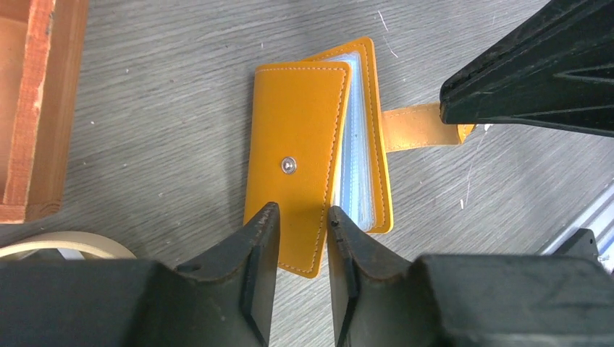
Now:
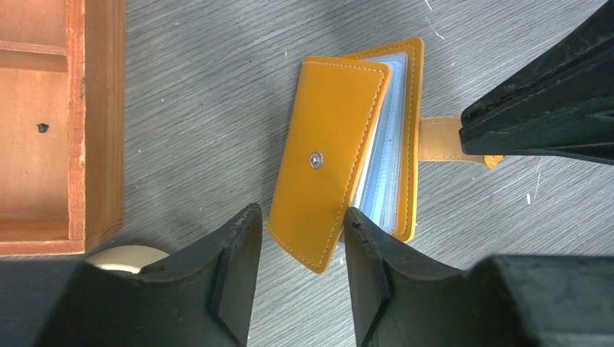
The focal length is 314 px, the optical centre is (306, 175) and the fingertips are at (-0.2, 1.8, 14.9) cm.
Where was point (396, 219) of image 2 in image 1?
[373, 212]
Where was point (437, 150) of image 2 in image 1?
[404, 139]
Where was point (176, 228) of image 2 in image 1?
[129, 215]
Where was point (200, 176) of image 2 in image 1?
[164, 158]
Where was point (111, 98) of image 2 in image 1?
[71, 52]
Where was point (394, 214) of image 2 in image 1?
[371, 207]
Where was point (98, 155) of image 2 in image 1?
[52, 109]
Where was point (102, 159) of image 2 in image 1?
[55, 116]
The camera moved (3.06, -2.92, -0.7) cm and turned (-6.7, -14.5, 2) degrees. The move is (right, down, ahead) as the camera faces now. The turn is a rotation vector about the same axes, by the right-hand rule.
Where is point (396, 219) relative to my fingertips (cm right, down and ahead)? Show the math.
Match in image 1: (373, 212)
Lens distortion: small
With the camera's turn undone = (373, 212) rotated by (6.7, 14.5, -2) degrees = (463, 173)
Parallax in x = 463 − 396 = 67 px
Pixels from centre = 463 − 306 = 157 px
Depth = (focal length × move right − pixels from centre × move ahead) ÷ parallax = (314 × 3.06 − 157 × (-0.7)) ÷ 67 = (960.84 − (-109.9)) ÷ 67 = 1070.74 ÷ 67 = 16.0 cm
Right of the camera = (x − centre x) × depth ÷ focal length = (396 − 306) × 16.0 ÷ 314 = 4.6 cm
Down from the camera = (y − centre y) × depth ÷ focal length = (219 − 175) × 16.0 ÷ 314 = 2.2 cm
Offset = (right, down, depth) − fingertips = (4.6, 2.2, 16.0) − (-0.2, 1.8, 14.9) = (4.8, 0.4, 1.1) cm
Is that point where the fingertips would close? maybe
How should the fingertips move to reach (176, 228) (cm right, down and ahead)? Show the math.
Match in image 1: (129, 215)
Lens distortion: small
With the camera's turn undone = (129, 215) rotated by (6.7, 14.5, -2) degrees = (224, 180)
Parallax in x = 224 − 176 = 48 px
Pixels from centre = 224 − 306 = -82 px
Depth = (focal length × move right − pixels from centre × move ahead) ÷ parallax = (314 × 3.06 − (-82) × (-0.7)) ÷ 48 = (960.84 − 57.4) ÷ 48 = 903.44 ÷ 48 = 18.8 cm
Right of the camera = (x − centre x) × depth ÷ focal length = (176 − 306) × 18.8 ÷ 314 = -7.8 cm
Down from the camera = (y − centre y) × depth ÷ focal length = (228 − 175) × 18.8 ÷ 314 = 3.2 cm
Offset = (right, down, depth) − fingertips = (-7.8, 3.2, 18.8) − (-0.2, 1.8, 14.9) = (-7.6, 1.4, 3.9) cm
Is that point where the fingertips would close? no
